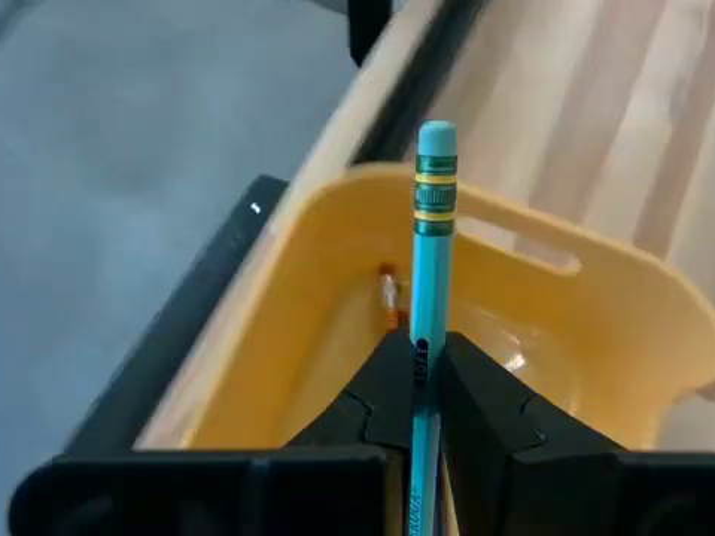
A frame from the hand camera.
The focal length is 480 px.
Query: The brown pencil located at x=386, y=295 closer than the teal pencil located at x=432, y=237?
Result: no
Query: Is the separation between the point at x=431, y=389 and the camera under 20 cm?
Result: yes
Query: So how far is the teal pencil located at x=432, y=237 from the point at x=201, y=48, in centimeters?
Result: 146.3 cm
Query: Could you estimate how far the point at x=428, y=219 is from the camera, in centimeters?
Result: 9.1 cm
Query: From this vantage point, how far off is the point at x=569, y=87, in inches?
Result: 10.4 in
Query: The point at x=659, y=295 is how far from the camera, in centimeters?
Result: 15.1 cm
